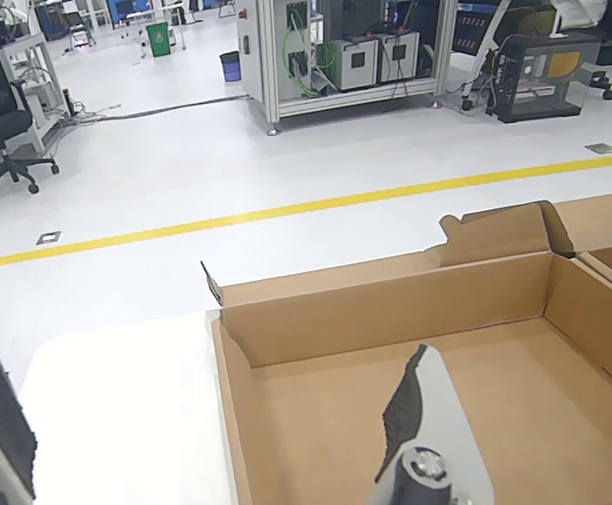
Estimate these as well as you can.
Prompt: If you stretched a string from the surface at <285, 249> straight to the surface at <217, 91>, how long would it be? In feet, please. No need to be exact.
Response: 9

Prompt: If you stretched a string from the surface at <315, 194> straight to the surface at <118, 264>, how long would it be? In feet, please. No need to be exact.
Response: 4

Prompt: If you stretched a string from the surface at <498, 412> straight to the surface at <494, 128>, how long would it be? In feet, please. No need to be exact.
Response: 10

